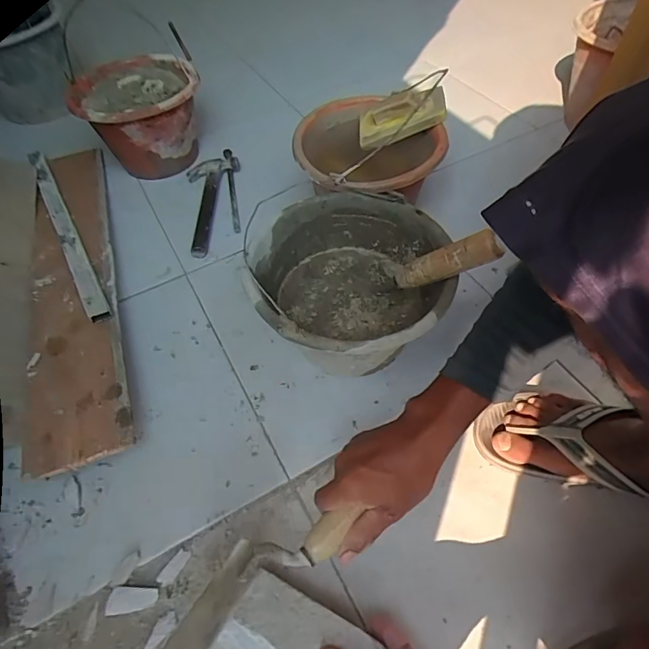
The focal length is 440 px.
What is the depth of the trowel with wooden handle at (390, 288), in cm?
55.9
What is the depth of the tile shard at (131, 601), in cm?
47.0
